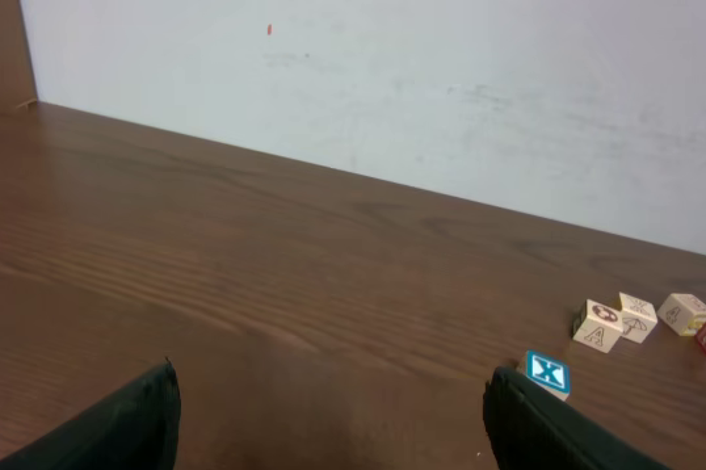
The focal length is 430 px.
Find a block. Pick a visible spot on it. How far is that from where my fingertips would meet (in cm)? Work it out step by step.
Where the fingertips would meet: at (329, 387), depth ≈ 9.5 cm
Block: at (597, 323), depth ≈ 36.8 cm
Ahead = object depth − fingertip depth = 36.8 − 9.5 = 27.3 cm
Right of the fingertips ≈ 23.1 cm
Down from the fingertips ≈ 4.2 cm
Total distance = √(ahead² + right² + down²) = √(27.3² + 23.1² + 4.2²) = 36.0 cm
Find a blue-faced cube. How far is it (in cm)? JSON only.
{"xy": [545, 369], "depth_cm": 30.3}
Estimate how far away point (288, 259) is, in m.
0.417
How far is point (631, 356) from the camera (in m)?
0.379
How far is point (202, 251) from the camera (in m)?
0.405
